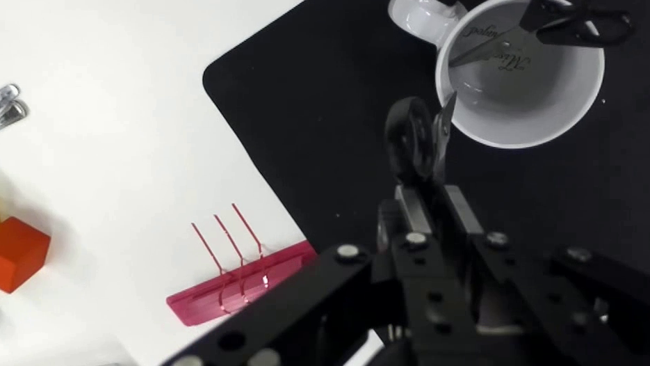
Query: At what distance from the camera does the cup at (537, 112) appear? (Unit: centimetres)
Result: 30.3 centimetres
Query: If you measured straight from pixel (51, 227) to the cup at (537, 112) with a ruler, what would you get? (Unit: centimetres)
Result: 49.3 centimetres
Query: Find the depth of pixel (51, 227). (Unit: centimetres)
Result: 52.2 centimetres
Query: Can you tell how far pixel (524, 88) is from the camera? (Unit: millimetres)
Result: 343 millimetres
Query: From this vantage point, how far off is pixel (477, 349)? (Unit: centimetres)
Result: 8.1 centimetres
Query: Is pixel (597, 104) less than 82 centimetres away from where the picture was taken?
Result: Yes
